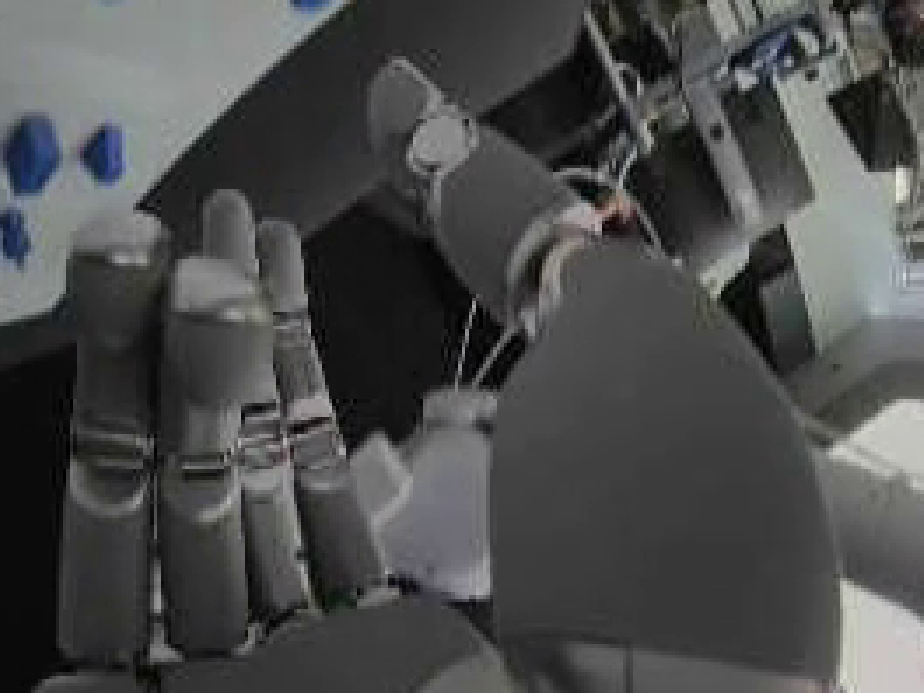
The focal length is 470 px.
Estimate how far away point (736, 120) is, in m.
1.05
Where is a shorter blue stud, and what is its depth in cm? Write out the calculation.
Pixel: (29, 152)
Endpoints: (33, 117), (33, 194)
Span in the image = 194 - 117 = 77 px
True span ≈ 2.3 cm
Depth = focal length × true span / span in the image = 470 × 2.3 / 77 = 14.0 cm
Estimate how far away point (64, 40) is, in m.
0.12
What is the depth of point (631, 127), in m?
1.00
